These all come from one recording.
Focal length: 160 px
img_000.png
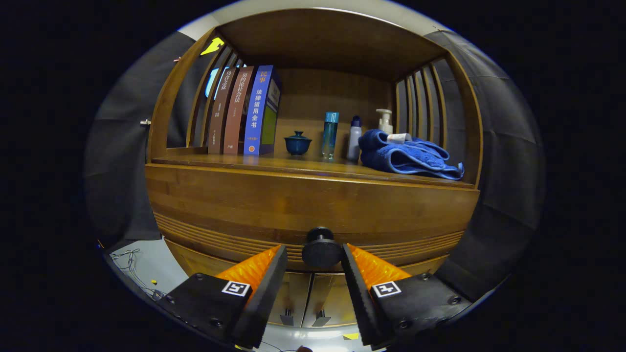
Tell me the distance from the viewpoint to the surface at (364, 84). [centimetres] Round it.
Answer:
45 centimetres.
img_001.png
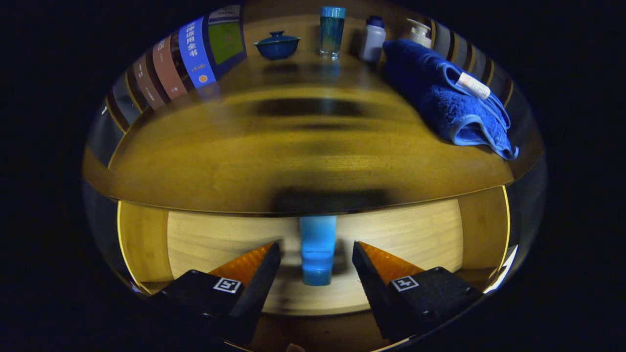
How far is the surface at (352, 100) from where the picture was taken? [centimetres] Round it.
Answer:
12 centimetres.
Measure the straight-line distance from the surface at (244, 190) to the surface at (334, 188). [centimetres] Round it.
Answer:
5 centimetres.
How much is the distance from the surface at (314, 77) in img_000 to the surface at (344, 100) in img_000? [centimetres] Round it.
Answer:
14 centimetres.
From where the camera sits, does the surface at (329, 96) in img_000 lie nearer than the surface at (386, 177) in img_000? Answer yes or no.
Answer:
No.
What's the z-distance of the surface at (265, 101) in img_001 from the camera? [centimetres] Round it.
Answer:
11 centimetres.
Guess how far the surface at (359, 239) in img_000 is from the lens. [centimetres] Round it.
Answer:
18 centimetres.
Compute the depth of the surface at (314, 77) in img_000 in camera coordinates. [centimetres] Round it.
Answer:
44 centimetres.
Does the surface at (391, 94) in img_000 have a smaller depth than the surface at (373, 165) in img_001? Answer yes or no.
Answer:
No.
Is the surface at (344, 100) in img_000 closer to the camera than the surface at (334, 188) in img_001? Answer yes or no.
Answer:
No.
